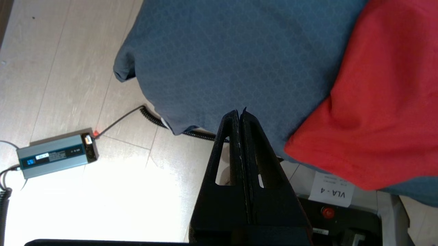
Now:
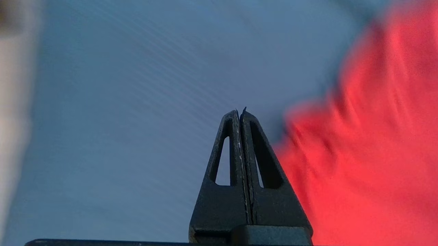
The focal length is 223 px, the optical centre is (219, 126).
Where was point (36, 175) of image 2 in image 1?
out of view
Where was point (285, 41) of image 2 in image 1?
out of view
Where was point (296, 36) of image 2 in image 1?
out of view
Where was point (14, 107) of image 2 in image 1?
out of view
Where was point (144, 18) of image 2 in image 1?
out of view
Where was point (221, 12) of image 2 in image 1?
out of view
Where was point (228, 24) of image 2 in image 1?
out of view
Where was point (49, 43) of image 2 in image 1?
out of view
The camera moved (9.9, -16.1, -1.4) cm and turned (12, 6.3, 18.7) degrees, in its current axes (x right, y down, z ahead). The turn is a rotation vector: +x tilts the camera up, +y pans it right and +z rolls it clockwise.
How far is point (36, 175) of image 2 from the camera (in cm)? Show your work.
Match in image 1: out of view, so can't triangulate
Depth ≈ 22.0 cm
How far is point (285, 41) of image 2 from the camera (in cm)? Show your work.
Match in image 1: out of view, so can't triangulate
Depth ≈ 26.5 cm
